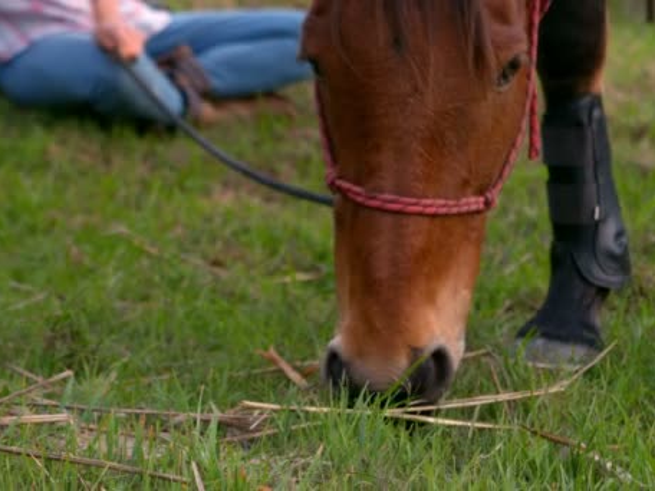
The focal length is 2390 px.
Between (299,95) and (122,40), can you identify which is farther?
(299,95)

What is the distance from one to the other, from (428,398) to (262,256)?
4.05 m

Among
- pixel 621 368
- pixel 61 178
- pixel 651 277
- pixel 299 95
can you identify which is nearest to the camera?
pixel 621 368

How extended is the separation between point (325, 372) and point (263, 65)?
749 centimetres

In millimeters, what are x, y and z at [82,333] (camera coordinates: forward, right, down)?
(6539, -670, 242)

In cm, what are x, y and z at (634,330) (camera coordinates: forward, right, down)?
(620, 80, 22)

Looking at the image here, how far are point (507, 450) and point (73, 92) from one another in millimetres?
6949

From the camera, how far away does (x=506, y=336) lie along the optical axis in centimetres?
654

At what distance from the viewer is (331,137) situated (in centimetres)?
484

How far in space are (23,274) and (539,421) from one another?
141 inches

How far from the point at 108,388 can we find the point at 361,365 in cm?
126

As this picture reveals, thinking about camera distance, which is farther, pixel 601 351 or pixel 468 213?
pixel 601 351

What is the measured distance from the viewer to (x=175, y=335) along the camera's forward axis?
6.82 m

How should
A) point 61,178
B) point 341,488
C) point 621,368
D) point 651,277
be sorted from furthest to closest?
point 61,178 > point 651,277 > point 621,368 > point 341,488

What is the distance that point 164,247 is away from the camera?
28.3ft

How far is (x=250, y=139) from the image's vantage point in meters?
11.4

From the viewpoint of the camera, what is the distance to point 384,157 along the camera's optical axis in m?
4.46

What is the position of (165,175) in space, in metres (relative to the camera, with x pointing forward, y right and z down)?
(10.36, -0.70, -0.30)

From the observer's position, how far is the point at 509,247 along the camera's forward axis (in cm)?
816

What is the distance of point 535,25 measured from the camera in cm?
477

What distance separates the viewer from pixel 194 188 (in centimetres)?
1018

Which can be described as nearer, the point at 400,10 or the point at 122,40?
the point at 400,10

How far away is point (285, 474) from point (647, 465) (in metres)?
0.65
